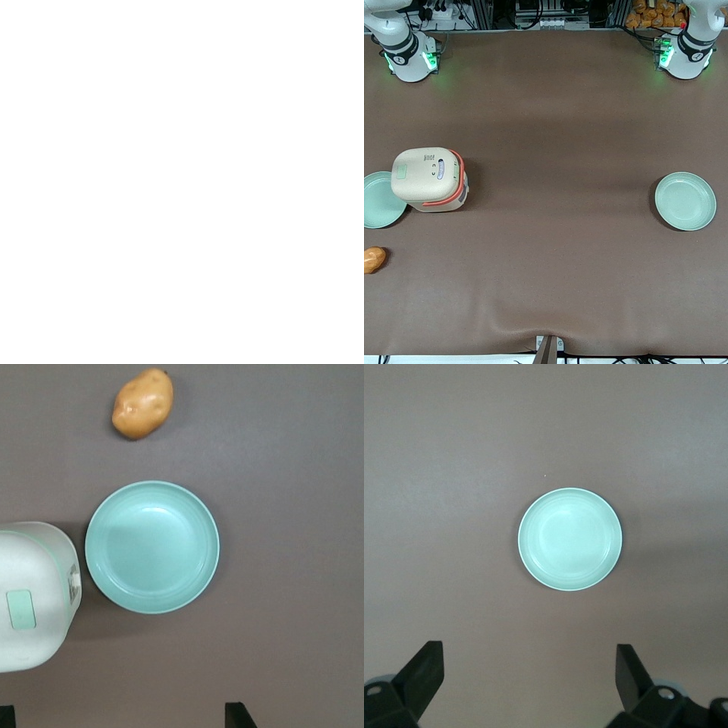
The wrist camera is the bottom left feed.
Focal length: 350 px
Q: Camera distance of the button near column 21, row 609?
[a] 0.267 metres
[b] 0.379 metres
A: [b] 0.379 metres
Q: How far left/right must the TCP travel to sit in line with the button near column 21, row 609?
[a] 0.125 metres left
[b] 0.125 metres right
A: [a] 0.125 metres left
